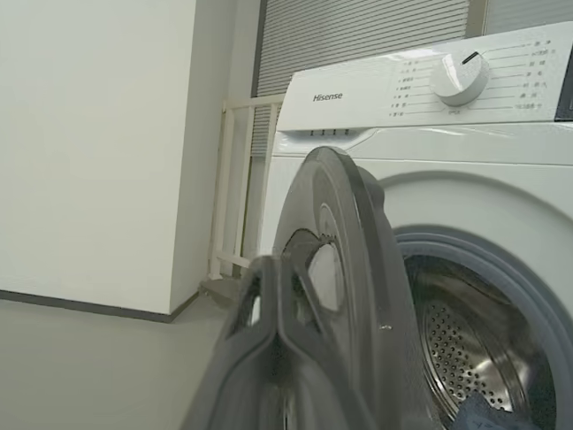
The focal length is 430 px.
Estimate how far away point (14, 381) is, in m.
1.162
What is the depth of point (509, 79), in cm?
33.1
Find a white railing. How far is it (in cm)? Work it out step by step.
Pixel: (245, 165)
Edges: (220, 276), (254, 98)
Apparent span = sqrt((254 - 220)**2 + (276 - 98)**2) = 181 px
Physical span ~ 78.4 cm
Distance = focal length * physical span / apparent span = 430 * 78.4 / 181 = 186.3 cm
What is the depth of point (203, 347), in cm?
150.0
